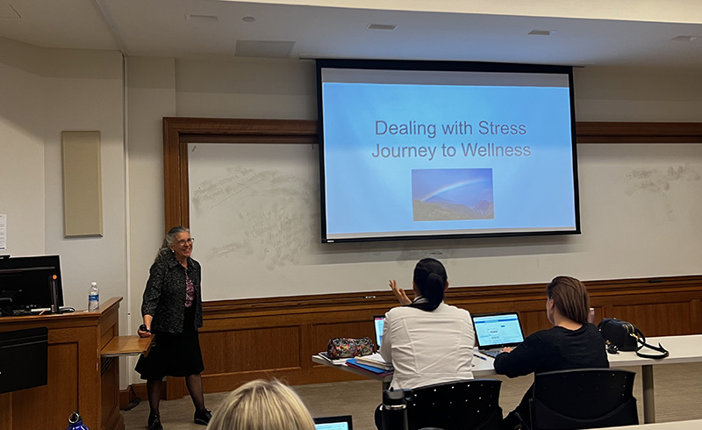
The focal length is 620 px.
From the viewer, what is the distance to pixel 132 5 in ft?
14.3

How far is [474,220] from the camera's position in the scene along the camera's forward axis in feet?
20.0

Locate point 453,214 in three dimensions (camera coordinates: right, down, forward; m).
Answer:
(1.01, 0.00, 6.09)

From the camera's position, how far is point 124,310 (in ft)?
17.6

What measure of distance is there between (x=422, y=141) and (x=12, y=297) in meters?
3.79

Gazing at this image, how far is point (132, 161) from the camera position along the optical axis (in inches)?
218

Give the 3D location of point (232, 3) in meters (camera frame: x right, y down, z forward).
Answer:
(-0.84, -1.49, 4.36)

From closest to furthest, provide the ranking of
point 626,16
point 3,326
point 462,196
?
point 3,326 < point 626,16 < point 462,196

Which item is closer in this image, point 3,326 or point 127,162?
point 3,326

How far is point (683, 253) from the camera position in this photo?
6.77 metres

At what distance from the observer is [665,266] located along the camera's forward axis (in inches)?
264

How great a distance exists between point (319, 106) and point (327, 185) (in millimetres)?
743

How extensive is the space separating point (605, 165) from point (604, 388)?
14.3ft

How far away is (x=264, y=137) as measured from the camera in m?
5.83

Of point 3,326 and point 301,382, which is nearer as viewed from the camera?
point 3,326

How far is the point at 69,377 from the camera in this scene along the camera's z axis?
3697 mm

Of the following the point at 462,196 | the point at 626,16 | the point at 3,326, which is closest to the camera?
the point at 3,326

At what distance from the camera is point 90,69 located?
535 cm

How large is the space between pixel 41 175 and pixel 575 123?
509 cm

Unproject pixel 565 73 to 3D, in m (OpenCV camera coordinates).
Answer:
(2.20, -1.46, 6.33)

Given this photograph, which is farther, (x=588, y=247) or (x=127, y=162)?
(x=588, y=247)

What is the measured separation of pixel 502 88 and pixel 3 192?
463 cm

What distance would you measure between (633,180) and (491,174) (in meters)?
1.70
